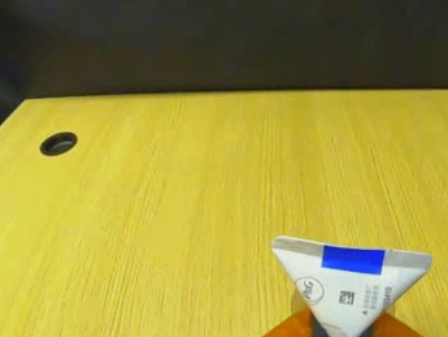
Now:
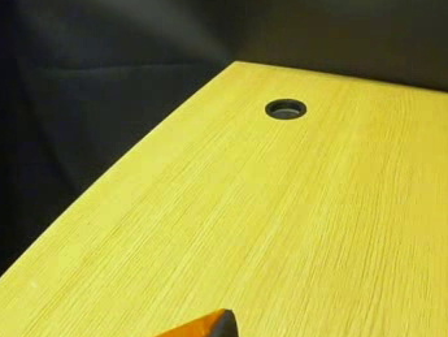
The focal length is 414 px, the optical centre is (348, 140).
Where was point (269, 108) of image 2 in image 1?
[45, 145]
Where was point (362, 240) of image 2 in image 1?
[108, 268]
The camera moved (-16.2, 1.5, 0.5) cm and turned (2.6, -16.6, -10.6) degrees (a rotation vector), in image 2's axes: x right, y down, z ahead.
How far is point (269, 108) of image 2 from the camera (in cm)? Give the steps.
Match in image 1: (45, 145)
Lens distortion: too large to triangulate
Depth ≈ 56.9 cm
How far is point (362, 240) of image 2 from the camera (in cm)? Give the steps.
Match in image 1: (108, 268)
Lens distortion: too large to triangulate
Depth ≈ 37.7 cm
